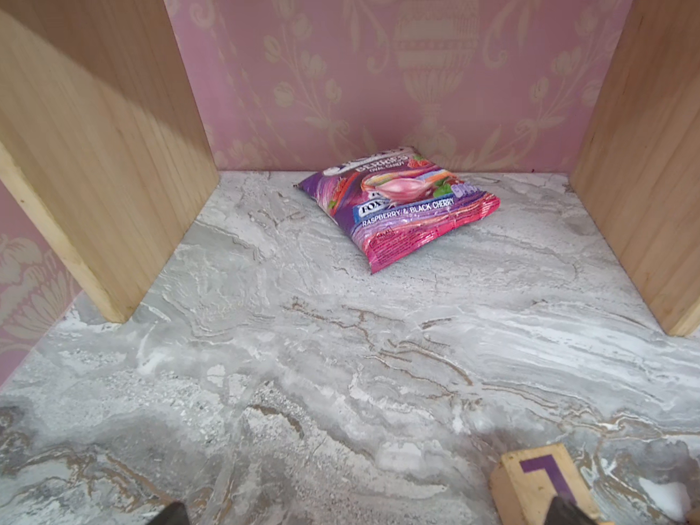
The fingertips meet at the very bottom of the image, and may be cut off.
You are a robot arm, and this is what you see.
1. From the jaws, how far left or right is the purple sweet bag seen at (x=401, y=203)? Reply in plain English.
Best guess: 2.6 cm to the right.
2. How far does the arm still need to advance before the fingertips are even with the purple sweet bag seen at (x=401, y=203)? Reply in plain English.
Approximately 23.0 cm.
